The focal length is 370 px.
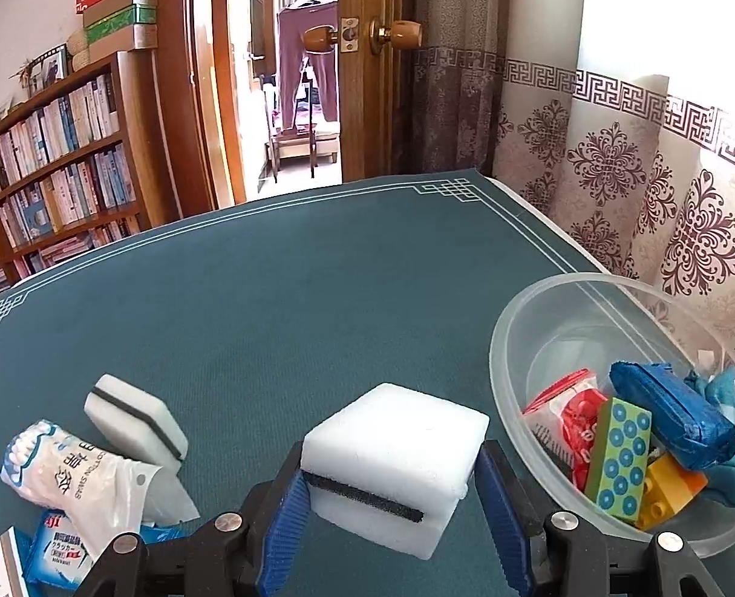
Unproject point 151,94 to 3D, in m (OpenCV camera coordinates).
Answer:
(-0.729, -0.712, 0.964)

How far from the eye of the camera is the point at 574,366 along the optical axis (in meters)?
0.23

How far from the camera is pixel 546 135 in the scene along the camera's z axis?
63.1 centimetres

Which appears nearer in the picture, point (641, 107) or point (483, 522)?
point (483, 522)

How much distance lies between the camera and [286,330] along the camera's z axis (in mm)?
273

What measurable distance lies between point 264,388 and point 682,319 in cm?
33.3

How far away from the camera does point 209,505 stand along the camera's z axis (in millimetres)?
168

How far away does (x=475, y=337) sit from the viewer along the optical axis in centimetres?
26.0

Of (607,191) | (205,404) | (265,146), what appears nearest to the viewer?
(205,404)

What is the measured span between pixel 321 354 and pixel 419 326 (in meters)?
0.07

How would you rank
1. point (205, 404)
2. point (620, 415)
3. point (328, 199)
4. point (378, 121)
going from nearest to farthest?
1. point (620, 415)
2. point (205, 404)
3. point (328, 199)
4. point (378, 121)

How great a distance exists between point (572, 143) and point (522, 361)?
0.44m

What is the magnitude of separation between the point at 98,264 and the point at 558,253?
0.53 metres

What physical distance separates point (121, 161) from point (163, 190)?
20.0cm

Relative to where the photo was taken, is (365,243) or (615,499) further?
(365,243)

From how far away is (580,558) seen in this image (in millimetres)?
52

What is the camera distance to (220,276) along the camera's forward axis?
1.094 ft

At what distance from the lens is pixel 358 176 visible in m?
0.58

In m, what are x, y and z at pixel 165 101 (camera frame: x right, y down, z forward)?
(-0.697, -0.699, 1.016)

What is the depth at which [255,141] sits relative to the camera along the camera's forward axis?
2706mm

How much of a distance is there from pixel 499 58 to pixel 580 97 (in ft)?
1.04

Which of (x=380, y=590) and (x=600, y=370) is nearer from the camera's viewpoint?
(x=380, y=590)

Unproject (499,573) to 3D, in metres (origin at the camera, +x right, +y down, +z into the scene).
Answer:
(0.061, 0.129, 0.133)
